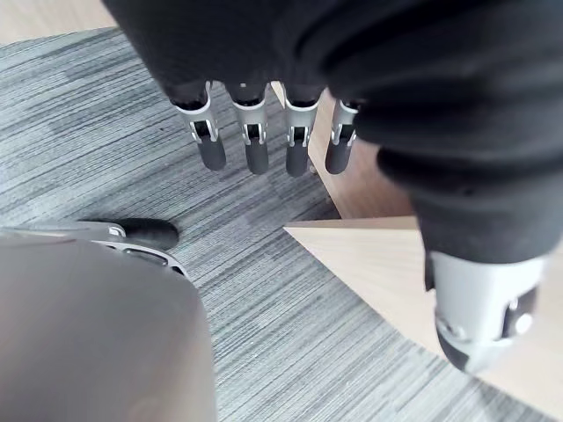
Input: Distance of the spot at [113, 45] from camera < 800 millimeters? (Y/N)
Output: Y
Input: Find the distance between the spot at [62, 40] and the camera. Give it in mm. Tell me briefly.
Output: Approximately 493 millimeters.
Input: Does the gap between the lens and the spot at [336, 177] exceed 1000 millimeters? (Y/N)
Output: N
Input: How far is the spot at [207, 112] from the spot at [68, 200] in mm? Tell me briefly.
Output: 527 millimeters
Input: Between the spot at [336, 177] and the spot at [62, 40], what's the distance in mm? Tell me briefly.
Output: My estimate is 599 millimeters.
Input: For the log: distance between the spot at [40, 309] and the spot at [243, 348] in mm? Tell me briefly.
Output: Best guess: 533 millimeters.
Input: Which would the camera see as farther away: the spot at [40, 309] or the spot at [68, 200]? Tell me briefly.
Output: My answer is the spot at [68, 200].
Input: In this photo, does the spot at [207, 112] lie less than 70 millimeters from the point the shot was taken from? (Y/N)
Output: N
